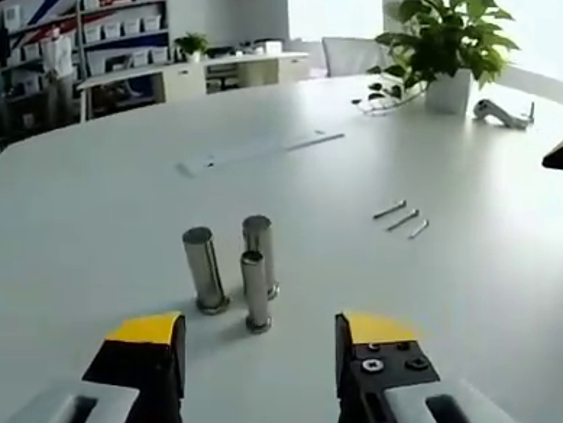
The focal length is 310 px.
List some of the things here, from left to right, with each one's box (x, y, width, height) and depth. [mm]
- white desk: [78, 52, 232, 70], 2697 mm
- white storage bin: [84, 23, 17, 20], 4060 mm
- white storage bin: [103, 22, 19, 17], 4163 mm
- green potted plant: [175, 32, 35, 30], 2995 mm
- metal cylinder: [182, 227, 47, 87], 202 mm
- metal cylinder: [240, 251, 32, 82], 174 mm
- metal cylinder: [242, 214, 37, 86], 193 mm
- gray office chair: [321, 38, 73, 39], 1586 mm

